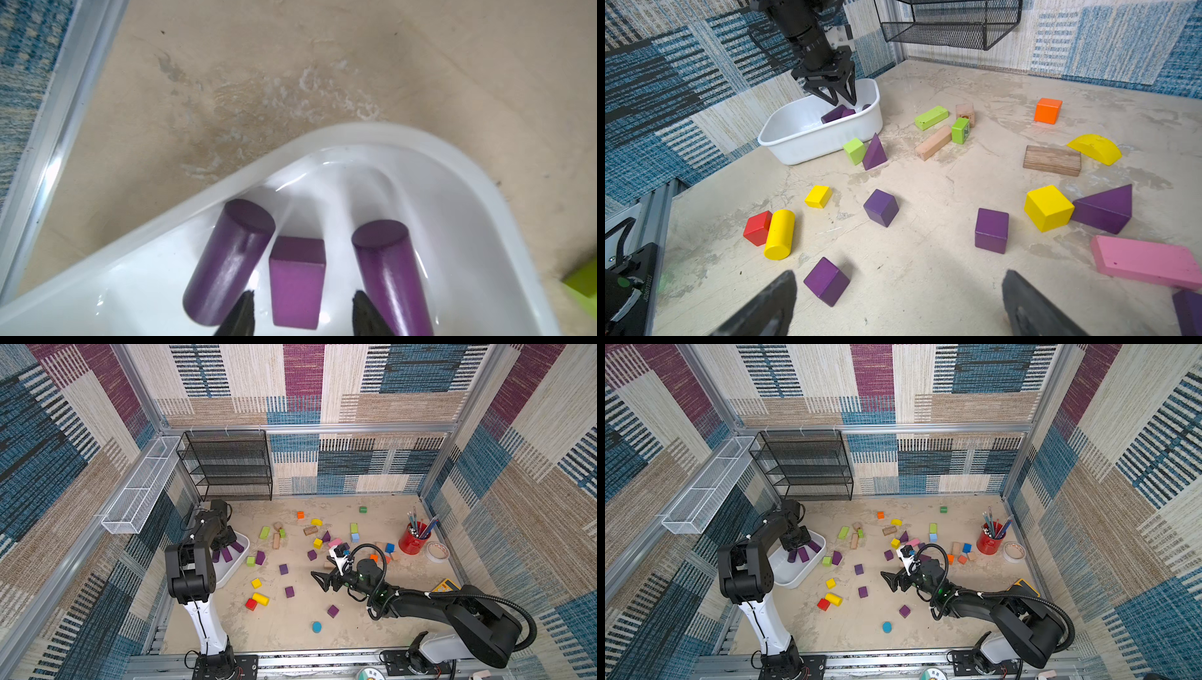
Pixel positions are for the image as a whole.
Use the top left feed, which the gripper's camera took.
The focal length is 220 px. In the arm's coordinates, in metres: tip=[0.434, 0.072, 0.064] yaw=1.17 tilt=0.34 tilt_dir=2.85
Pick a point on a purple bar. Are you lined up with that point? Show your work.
Purple bar: at (296, 284)
Where the gripper would land: (306, 274)
Offset right in the image ≈ -0.006 m
Offset up in the image ≈ -0.007 m
Image right, in the arm's axes = (cos(yaw), sin(yaw)) = (cos(1.17), sin(1.17)) = (0.390, 0.921)
Image up, in the arm's axes = (-sin(yaw), cos(yaw)) = (-0.921, 0.390)
Move = offset right × image right + offset up × image up = -0.006 × (0.390, 0.921) + (-0.007) × (-0.921, 0.390) = (0.004, -0.008) m
Target = tip + move = (0.434, 0.072) + (0.004, -0.008) = (0.438, 0.064) m
Distance to move = √(0.004² + (-0.008)²) = 0.009 m
Lined up (within 0.02 m)? 0.009 < 0.02, so yes
